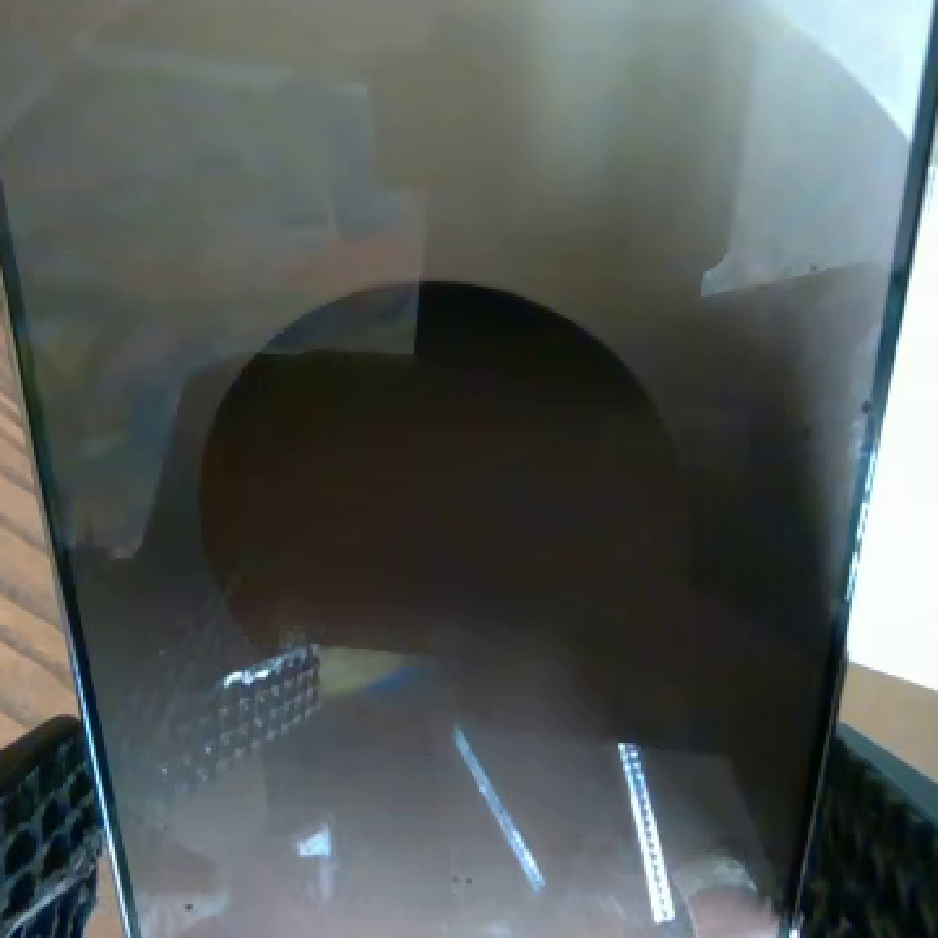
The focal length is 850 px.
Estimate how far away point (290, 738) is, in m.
0.09
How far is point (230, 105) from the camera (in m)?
0.07
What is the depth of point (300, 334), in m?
0.07
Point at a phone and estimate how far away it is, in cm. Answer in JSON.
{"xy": [454, 256], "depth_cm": 7.3}
